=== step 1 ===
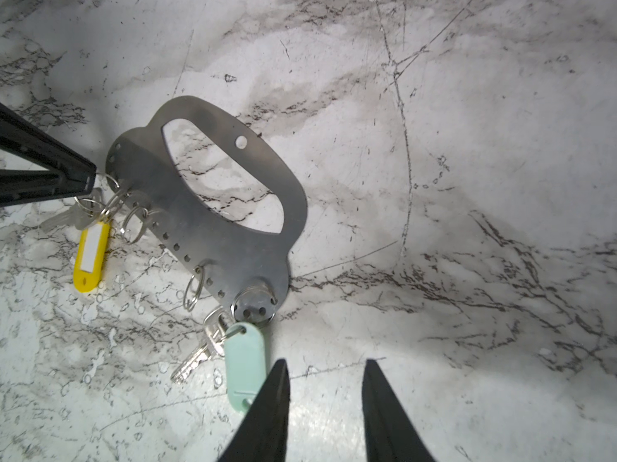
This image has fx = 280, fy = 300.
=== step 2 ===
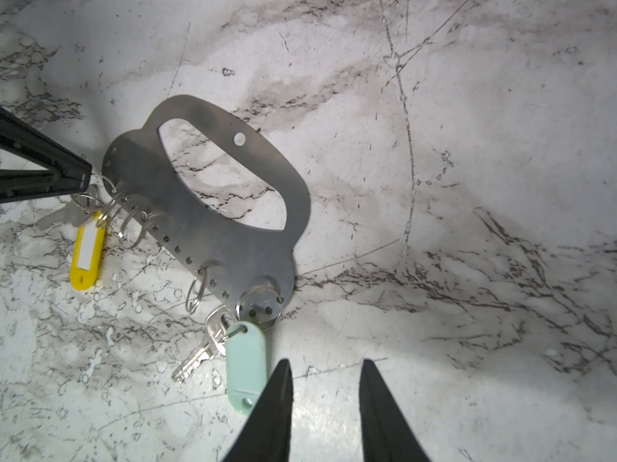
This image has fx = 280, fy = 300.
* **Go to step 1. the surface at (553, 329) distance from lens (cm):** 11.9
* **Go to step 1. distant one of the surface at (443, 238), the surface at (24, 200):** surface at (24, 200)
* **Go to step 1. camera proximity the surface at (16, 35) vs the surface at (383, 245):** surface at (383, 245)
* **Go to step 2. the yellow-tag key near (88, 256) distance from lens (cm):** 18.4
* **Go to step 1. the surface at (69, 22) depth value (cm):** 21.3
